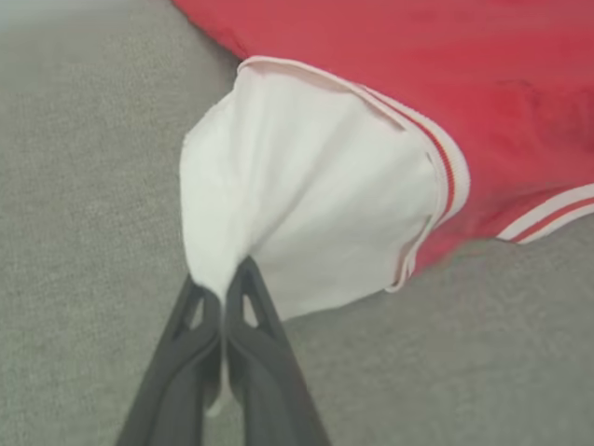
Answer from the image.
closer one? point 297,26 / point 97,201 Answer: point 97,201
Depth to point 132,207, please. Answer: 23.6 cm
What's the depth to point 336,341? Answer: 20.9 cm
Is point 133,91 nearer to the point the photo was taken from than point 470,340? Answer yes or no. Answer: no
